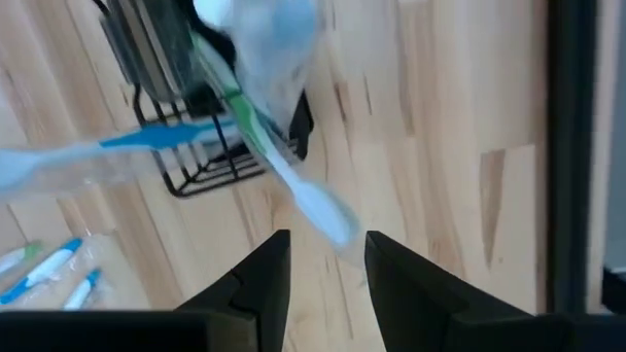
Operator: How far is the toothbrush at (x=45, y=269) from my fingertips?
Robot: 314 millimeters
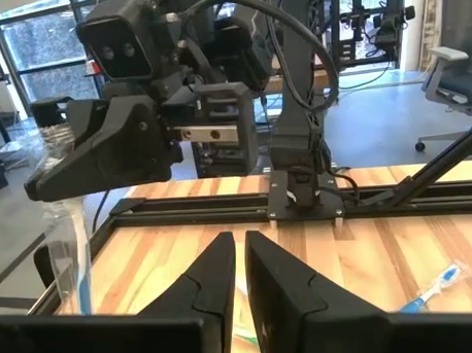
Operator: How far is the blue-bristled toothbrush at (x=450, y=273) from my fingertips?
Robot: 413 millimeters
